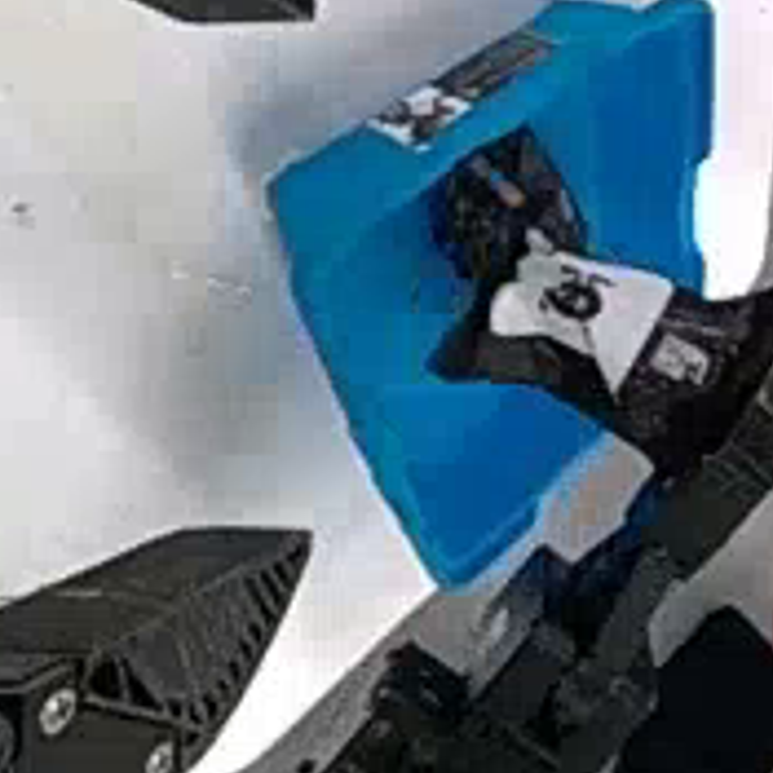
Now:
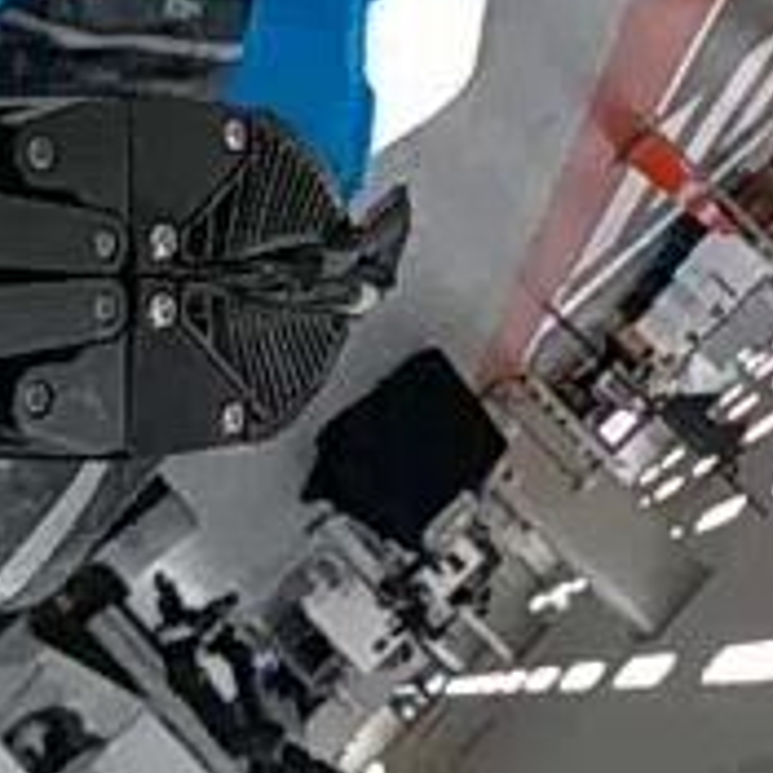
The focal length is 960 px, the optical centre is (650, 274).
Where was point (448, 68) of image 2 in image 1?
[743, 257]
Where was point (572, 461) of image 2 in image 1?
out of view
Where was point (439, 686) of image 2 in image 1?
out of view
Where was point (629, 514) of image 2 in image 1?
out of view
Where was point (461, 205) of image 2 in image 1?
hidden
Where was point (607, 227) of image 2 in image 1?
out of view
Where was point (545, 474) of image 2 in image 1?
out of view
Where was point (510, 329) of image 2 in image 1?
out of view
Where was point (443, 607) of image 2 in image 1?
out of view
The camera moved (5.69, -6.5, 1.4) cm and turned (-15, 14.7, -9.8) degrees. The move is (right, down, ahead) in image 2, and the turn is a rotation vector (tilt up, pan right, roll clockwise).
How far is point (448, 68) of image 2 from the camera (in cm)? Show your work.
Match in image 1: (743, 257)
Lens distortion: small
With the camera's turn undone = (743, 257) rotated by (15, -14.7, 9.8) degrees = (518, -7)
Disparity in y = -7 - 68 = -75 px
Pixels from centre = -7 - 274 = -281 px
Depth = (focal length * move down - pixels from centre * move ahead) / disparity = (960 * (-6.5) - (-281) * 1.4) / (-75) = (-6240 - (-393.4)) / (-75) = -5846.6 / (-75) = 78.0 cm
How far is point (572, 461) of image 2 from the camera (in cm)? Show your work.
Match in image 1: out of view, so can't triangulate
Depth ≈ 766.9 cm
